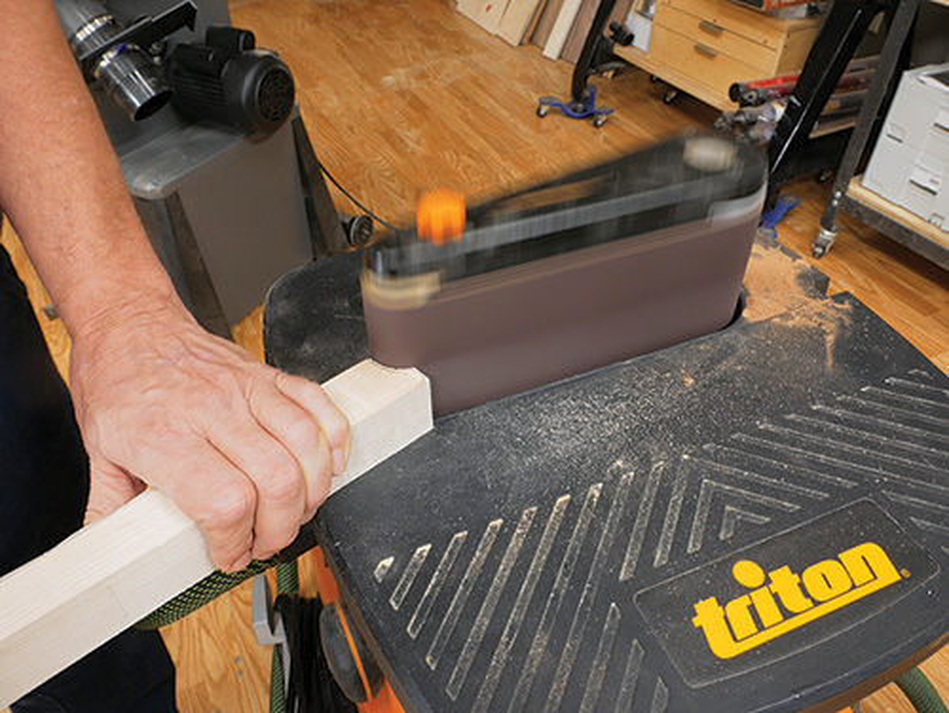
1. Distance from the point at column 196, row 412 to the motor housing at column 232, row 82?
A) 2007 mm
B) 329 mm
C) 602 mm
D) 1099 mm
D
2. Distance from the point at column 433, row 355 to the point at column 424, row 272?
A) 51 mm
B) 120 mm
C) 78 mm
C
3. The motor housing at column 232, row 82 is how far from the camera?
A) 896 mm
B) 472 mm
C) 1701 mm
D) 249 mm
C
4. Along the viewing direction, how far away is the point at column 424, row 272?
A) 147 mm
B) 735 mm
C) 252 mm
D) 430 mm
B
